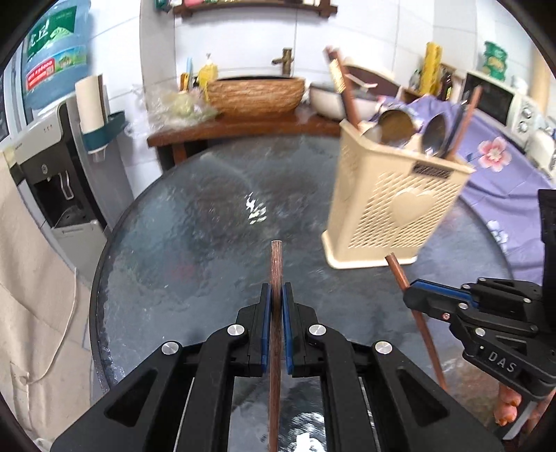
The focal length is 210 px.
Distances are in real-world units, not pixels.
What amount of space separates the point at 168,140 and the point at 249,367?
0.74m

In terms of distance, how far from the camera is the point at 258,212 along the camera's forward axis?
0.32 meters

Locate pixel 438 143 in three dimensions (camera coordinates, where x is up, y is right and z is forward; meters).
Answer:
(0.106, 0.190, 0.182)

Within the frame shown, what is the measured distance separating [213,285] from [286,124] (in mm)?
586

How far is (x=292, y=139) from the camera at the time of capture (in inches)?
21.08

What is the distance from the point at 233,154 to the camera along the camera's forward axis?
455mm

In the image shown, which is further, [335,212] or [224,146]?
[224,146]

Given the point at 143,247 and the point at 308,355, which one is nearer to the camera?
the point at 308,355

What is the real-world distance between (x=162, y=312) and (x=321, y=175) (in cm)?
35.6

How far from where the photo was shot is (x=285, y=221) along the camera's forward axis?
0.996 feet

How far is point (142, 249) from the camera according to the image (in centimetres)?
25.4

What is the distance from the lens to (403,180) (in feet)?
0.51

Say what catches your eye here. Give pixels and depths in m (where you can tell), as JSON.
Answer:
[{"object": "purple floral cloth", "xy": [493, 156]}, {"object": "glass table", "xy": [181, 243]}, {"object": "beige perforated utensil holder", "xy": [393, 205], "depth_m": 0.175}, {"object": "water dispenser", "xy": [52, 167]}, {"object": "microwave", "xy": [493, 94]}, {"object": "brown chopstick", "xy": [276, 264]}]

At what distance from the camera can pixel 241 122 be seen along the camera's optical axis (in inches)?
24.71

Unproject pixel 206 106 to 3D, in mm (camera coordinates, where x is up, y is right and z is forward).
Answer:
(459, -259, 641)

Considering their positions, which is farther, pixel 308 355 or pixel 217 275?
pixel 217 275

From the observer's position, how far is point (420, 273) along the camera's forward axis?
0.24 m

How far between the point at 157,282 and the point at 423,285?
26.8 cm
